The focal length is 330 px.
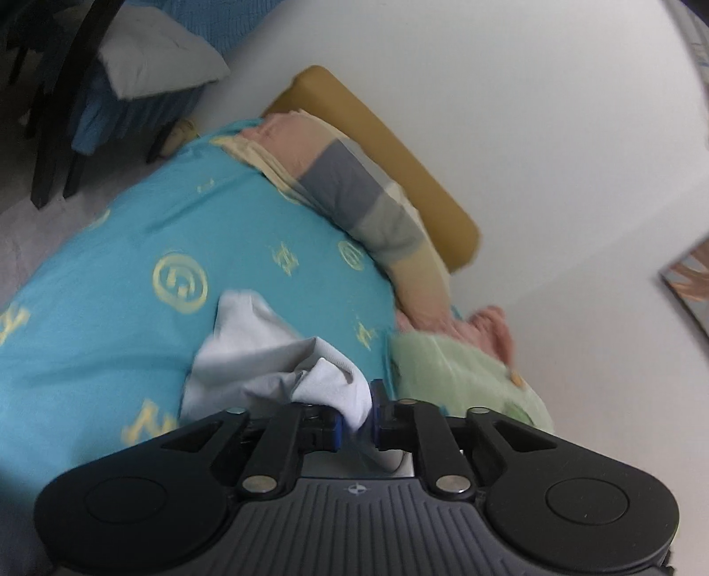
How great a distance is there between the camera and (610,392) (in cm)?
79.6

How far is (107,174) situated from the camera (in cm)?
72.1

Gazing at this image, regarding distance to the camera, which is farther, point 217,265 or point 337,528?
point 217,265

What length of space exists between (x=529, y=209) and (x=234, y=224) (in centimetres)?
105.5

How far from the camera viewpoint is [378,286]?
0.735 metres

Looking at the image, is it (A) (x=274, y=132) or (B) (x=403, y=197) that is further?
(B) (x=403, y=197)

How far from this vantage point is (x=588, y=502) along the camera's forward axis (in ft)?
0.149

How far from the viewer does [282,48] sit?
32.08 inches

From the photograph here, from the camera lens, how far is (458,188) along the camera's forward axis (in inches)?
42.34

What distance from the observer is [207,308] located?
36.4cm

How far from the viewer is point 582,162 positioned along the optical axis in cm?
92.4

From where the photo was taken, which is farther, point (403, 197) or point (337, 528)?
point (403, 197)

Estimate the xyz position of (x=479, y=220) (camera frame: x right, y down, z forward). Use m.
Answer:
(0.446, -0.325, 1.140)

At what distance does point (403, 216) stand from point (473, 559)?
2.537 ft

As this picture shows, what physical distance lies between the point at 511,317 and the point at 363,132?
3.185 feet

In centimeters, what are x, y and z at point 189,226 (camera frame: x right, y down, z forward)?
(-23.1, -11.2, 40.0)

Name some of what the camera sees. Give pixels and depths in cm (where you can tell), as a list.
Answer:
- striped pillow [355, 195]: 68.8 cm
- crumpled white garment [262, 355]
- mustard headboard [399, 164]: 94.3 cm
- turquoise bedsheet [111, 266]: 28.5 cm

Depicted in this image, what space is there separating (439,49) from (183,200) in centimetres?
91.3
